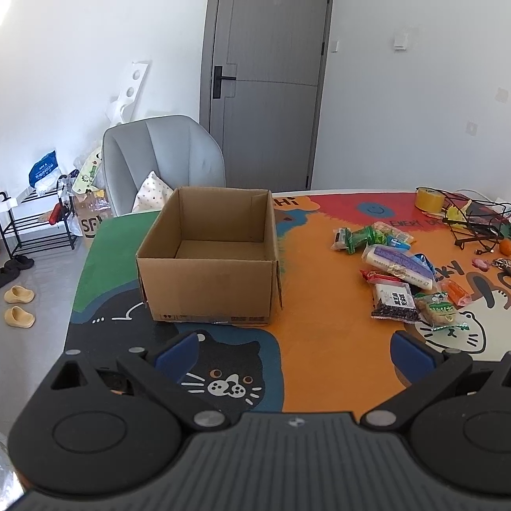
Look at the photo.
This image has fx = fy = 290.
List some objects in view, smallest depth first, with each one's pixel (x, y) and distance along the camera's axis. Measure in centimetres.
green snack package: [436, 310]; 37.2 cm
orange snack package: [456, 294]; 41.5 cm
cardboard box: [210, 255]; 45.1 cm
green snack package: [368, 235]; 50.7 cm
yellow tape roll: [428, 200]; 71.7 cm
white pillow: [153, 193]; 85.3 cm
gray chair: [180, 152]; 94.6 cm
cardboard box: [91, 208]; 143.5 cm

